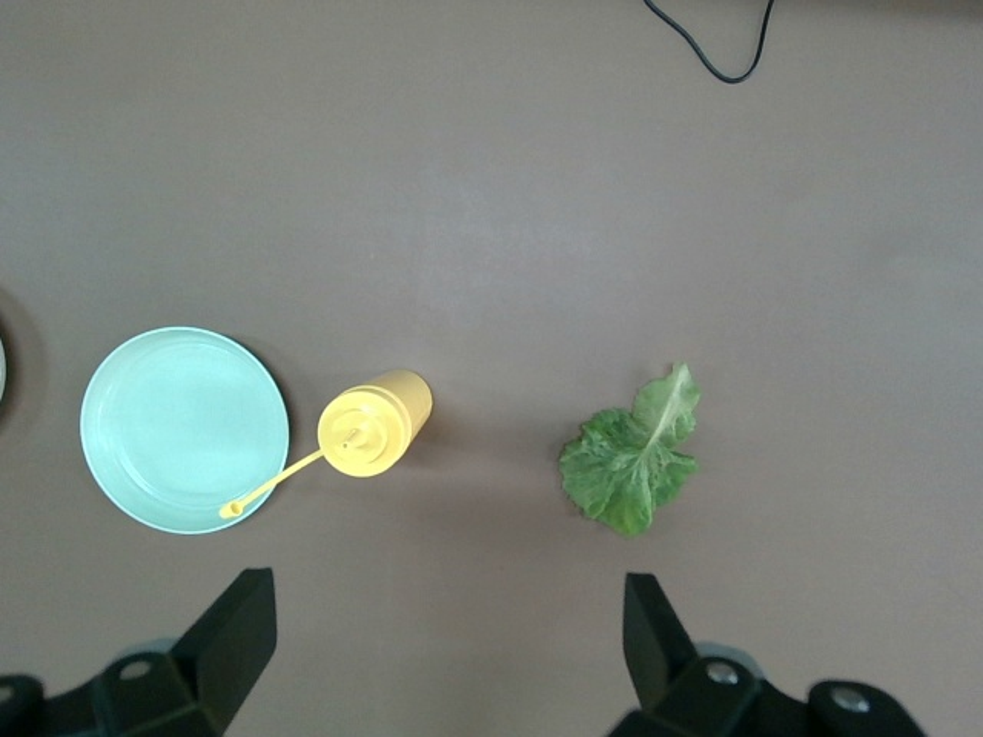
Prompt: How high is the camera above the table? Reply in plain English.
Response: The camera is at 57.3 cm.

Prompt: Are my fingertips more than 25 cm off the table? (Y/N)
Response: Y

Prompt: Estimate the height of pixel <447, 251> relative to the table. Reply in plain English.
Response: Its height is 0.0 cm.

